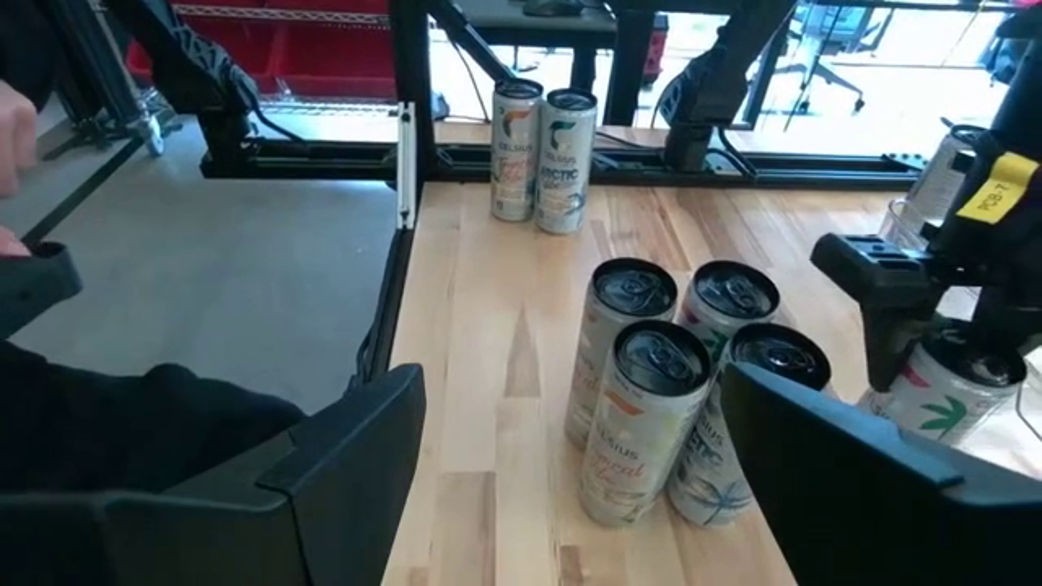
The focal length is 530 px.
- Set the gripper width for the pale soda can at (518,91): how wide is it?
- Roughly 5.2 centimetres
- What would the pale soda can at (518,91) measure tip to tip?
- Roughly 16.0 centimetres
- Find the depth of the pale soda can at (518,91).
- Roughly 55.5 centimetres
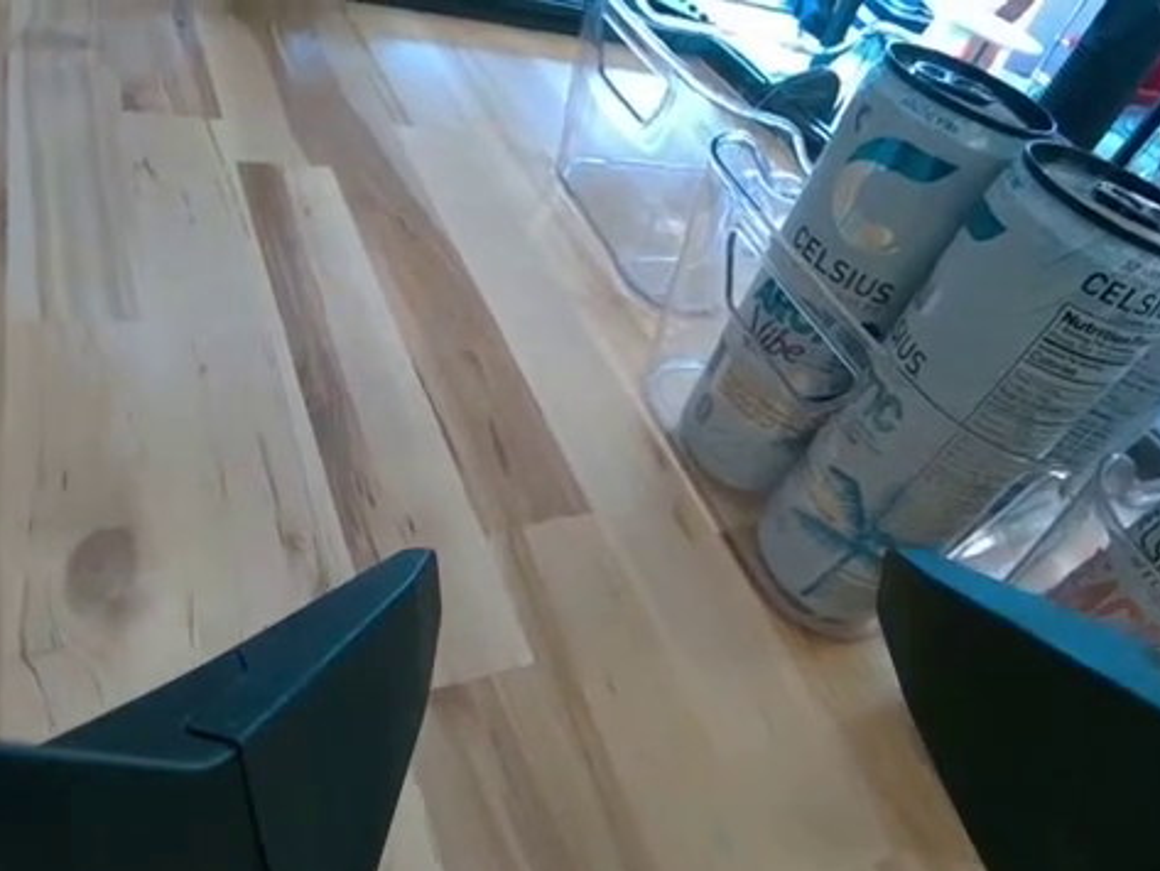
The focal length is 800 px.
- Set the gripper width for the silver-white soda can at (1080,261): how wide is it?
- Roughly 5.3 centimetres
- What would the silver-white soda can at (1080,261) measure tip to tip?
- Roughly 7.7 centimetres
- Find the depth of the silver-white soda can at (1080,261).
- Roughly 18.5 centimetres
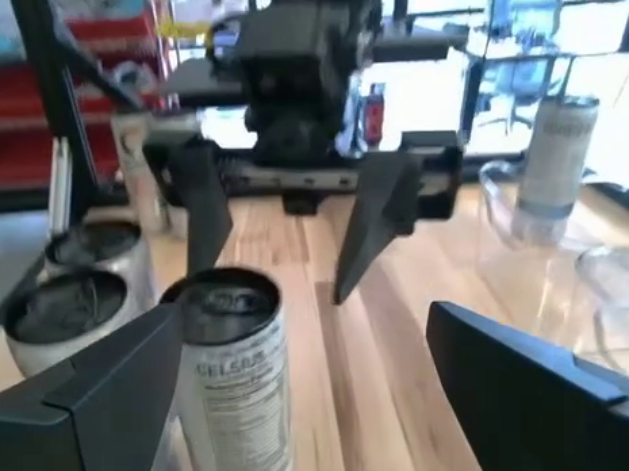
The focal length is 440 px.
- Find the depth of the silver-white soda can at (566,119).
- Roughly 42.9 centimetres
